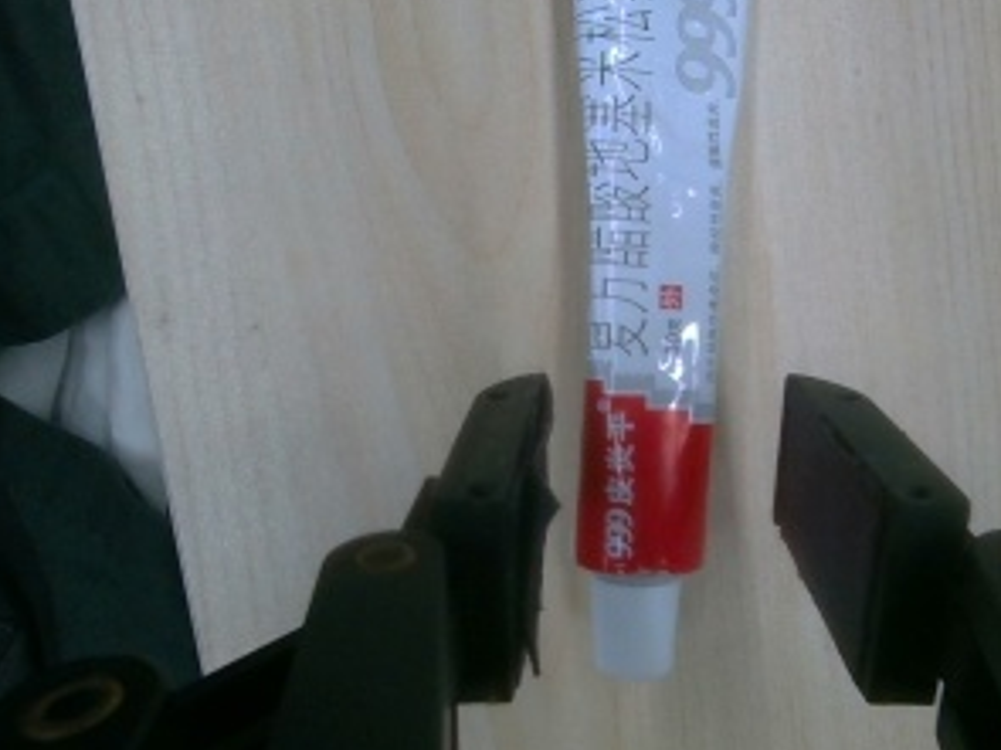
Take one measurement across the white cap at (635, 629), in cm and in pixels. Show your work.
Physical size ~ 1.3 cm
Edges: (595, 629), (673, 629)
Apparent size = 673 - 595 = 78 px
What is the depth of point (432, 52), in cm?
12.2
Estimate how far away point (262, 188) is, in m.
0.124
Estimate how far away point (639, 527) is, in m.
0.105
